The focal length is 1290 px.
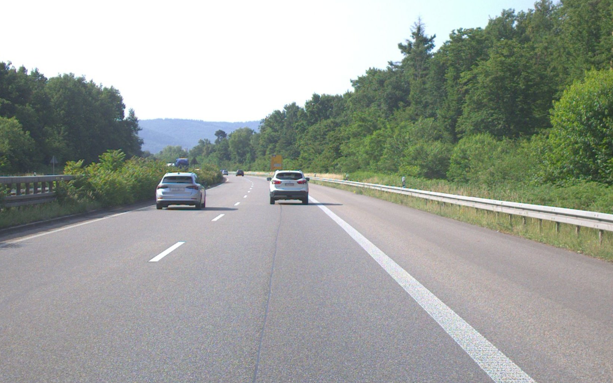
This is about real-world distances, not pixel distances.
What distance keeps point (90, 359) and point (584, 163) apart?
97.9 ft

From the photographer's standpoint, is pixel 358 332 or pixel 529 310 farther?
pixel 529 310

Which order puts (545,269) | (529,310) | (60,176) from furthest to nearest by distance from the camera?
(60,176) > (545,269) > (529,310)

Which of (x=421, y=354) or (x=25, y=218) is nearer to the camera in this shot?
(x=421, y=354)

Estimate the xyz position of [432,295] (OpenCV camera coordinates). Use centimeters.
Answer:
(157, 129, 1613)

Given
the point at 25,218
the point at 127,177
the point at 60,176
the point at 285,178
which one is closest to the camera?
the point at 25,218

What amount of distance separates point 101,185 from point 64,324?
35.0 meters

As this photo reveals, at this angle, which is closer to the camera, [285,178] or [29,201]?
[29,201]

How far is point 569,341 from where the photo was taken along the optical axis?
465 inches

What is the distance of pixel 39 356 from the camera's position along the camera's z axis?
35.0ft

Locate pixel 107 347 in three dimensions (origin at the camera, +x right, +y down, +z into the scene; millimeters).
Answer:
(-1733, 1351, 11226)

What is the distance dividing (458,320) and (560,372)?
11.4 feet

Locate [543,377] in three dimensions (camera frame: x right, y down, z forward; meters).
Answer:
(1.78, 1.39, 9.68)

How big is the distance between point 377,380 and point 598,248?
1540cm

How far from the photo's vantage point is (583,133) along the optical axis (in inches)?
1555

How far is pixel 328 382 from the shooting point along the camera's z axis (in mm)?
9348

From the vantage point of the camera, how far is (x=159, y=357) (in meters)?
10.7

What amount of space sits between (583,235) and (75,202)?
66.8 ft

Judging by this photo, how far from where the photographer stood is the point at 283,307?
14458 millimetres

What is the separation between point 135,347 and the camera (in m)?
11.1

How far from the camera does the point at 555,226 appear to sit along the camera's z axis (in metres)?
28.8

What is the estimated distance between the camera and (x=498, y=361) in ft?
34.6

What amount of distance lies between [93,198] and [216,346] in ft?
111
